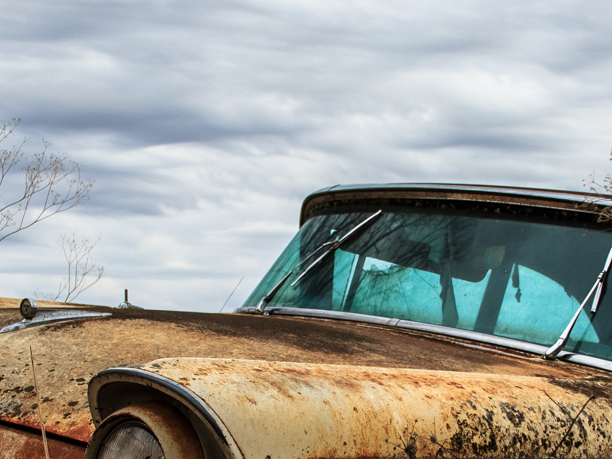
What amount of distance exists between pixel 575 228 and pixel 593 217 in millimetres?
59

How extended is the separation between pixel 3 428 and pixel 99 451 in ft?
1.62

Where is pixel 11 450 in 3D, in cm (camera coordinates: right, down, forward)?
(-59, 45, 236)

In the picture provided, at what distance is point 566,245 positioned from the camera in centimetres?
317

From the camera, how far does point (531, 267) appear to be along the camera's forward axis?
10.5 ft

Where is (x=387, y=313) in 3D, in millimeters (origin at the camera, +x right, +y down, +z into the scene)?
(247, 255, 3486)

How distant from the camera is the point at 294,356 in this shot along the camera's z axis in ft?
8.73

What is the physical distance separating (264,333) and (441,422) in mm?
985

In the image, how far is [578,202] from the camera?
10.6 ft

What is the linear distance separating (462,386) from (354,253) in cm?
146

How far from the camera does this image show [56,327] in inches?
115

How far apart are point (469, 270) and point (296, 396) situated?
1.46 m

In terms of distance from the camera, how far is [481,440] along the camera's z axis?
2163 mm

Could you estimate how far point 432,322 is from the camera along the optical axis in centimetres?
336

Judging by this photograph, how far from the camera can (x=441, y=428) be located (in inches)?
83.5

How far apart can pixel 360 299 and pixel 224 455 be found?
174 cm

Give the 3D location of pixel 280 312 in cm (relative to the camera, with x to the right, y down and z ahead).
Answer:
(-8, 27, 375)

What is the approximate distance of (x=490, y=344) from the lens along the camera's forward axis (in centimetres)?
314
